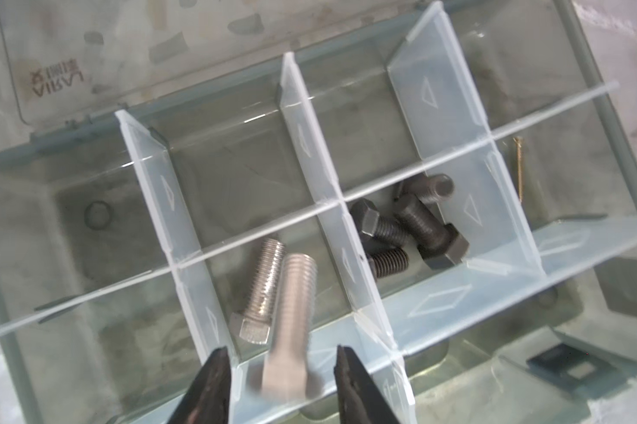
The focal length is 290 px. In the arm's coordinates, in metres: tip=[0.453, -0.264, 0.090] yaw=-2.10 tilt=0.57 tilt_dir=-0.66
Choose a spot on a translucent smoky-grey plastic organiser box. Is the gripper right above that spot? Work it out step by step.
Translucent smoky-grey plastic organiser box: pixel (11, 221)
Going straight down, the gripper lands at: (273, 321)
Offset right in the picture ≈ -0.125 m
Offset up in the picture ≈ 0.047 m
Picture right, in the arm's axes = (cos(yaw), sin(yaw)) = (cos(-2.10), sin(-2.10)) = (-0.505, -0.863)
Picture up, in the arm's axes = (-sin(yaw), cos(yaw)) = (0.863, -0.505)
Move = offset right × picture right + offset up × picture up = -0.125 × (-0.505, -0.863) + 0.047 × (0.863, -0.505) = (0.104, 0.084) m
Target = tip + move = (0.453, -0.264) + (0.104, 0.084) = (0.557, -0.180) m
Length of the move = √(0.104² + 0.084²) = 0.134 m
Lined up (within 0.02 m)? 0.134 ≥ 0.02, so no
